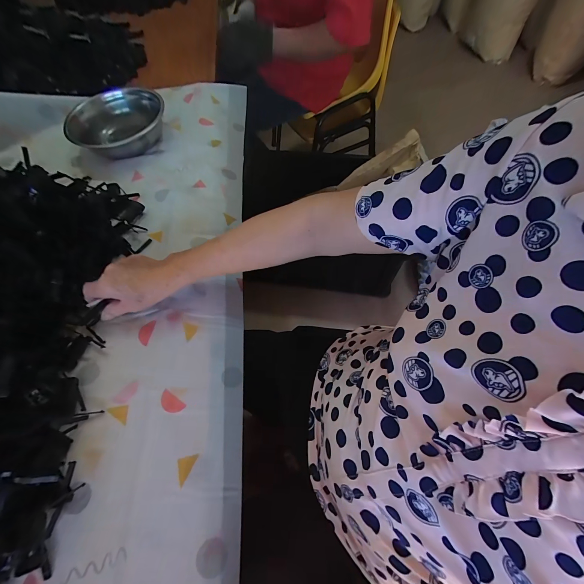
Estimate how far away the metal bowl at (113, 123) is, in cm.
58.1
